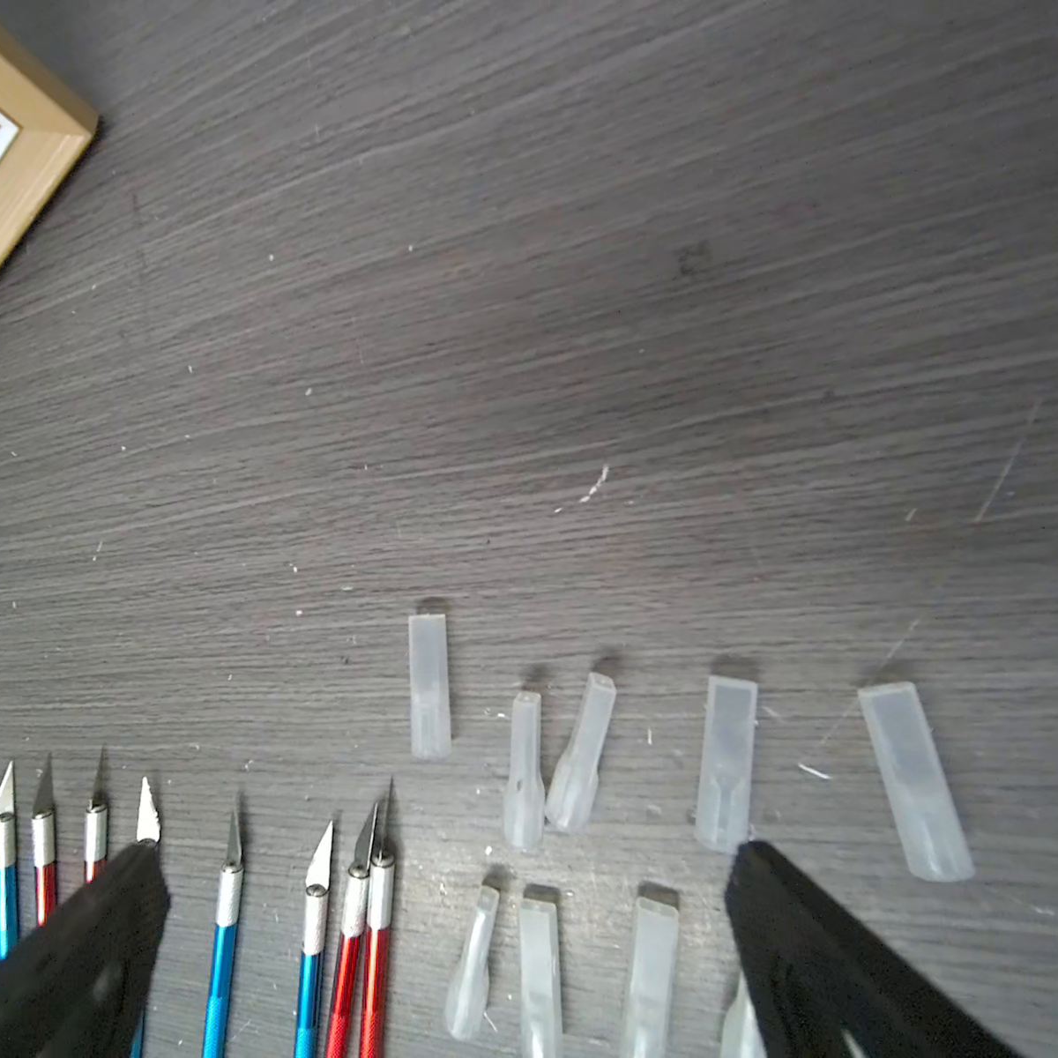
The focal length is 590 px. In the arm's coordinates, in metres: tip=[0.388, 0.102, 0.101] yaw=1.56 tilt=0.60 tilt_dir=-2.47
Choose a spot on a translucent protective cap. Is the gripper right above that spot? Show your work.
Translucent protective cap: pixel (913, 777)
Where the gripper would land: (574, 722)
Offset right in the picture ≈ 0.080 m
Offset up in the picture ≈ -0.002 m
Picture right, in the arm's axes = (cos(yaw), sin(yaw)) = (cos(1.56), sin(1.56)) = (0.011, 1.000)
Picture up, in the arm's axes = (-sin(yaw), cos(yaw)) = (-1.000, 0.011)
Move = offset right × picture right + offset up × picture up = 0.080 × (0.011, 1.000) + (-0.002) × (-1.000, 0.011) = (0.003, 0.080) m
New position = tip + move = (0.388, 0.102) + (0.003, 0.080) = (0.391, 0.182) m
Length of the move = √(0.003² + 0.080²) = 0.080 m
Lined up (within 0.02 m)? 0.080 ≥ 0.02, so no
